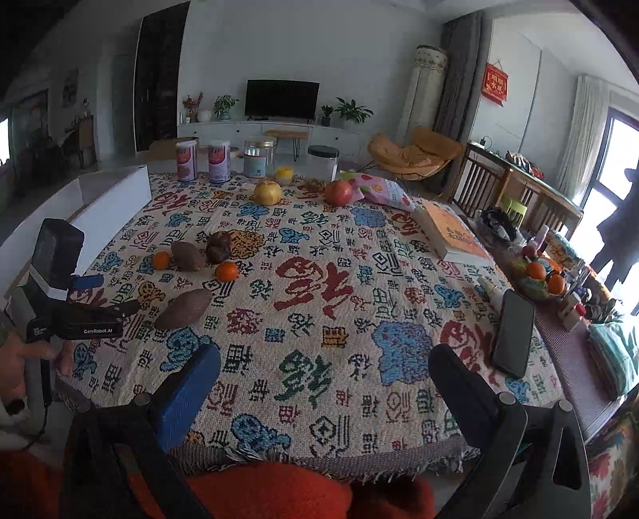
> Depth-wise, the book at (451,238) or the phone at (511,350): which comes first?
The phone.
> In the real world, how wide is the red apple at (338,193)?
~6.9 cm.
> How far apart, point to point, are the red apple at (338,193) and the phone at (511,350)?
~48.2 cm.
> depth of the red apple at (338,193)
~55.3 cm.
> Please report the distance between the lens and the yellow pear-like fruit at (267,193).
~51.5 cm.
